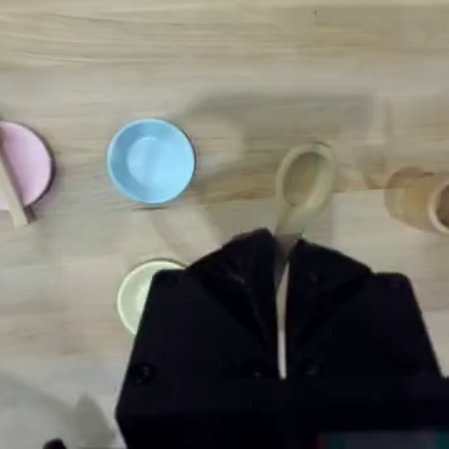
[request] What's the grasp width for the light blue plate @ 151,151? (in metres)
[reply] Approx. 0.079 meters
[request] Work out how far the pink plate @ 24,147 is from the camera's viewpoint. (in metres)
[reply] Approx. 0.410 meters
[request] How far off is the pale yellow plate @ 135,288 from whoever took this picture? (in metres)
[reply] Approx. 0.438 meters
